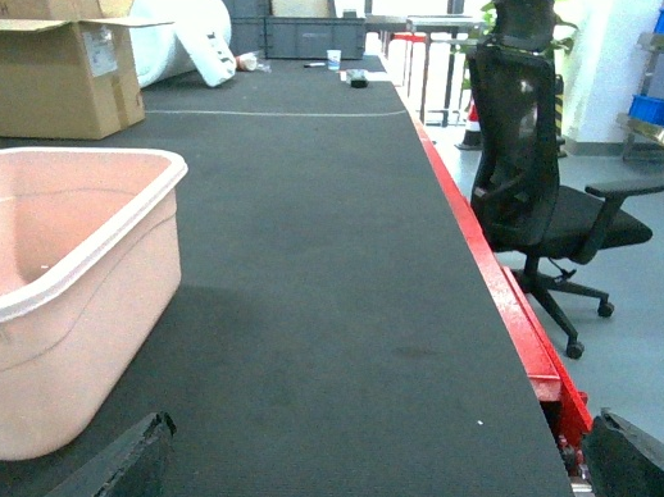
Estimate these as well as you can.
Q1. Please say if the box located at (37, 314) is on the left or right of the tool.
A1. left

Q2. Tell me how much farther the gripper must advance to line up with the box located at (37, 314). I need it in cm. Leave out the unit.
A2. 18.1

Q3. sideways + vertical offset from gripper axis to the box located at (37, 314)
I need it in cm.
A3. left by 18.2 / down by 8.0

